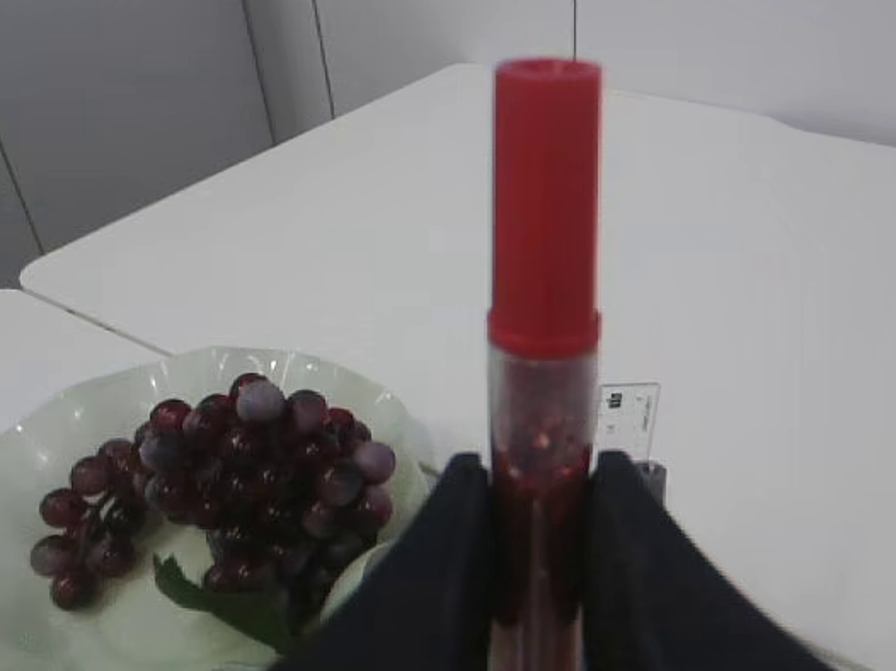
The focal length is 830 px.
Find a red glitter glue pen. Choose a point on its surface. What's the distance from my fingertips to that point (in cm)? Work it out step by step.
Where the fingertips would meet: at (533, 477), depth ≈ 12.1 cm
Red glitter glue pen: at (544, 317), depth ≈ 9.4 cm
Forward = object depth - fingertip depth = 9.4 - 12.1 = -2.7 cm
Right of the fingertips ≈ 0.1 cm
Down from the fingertips ≈ -2.4 cm
Distance = √(forward² + right² + down²) = √((-2.7)² + 0.1² + (-2.4)²) = 3.6 cm
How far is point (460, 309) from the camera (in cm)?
59.3
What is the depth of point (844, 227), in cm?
67.2
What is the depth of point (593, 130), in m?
0.089
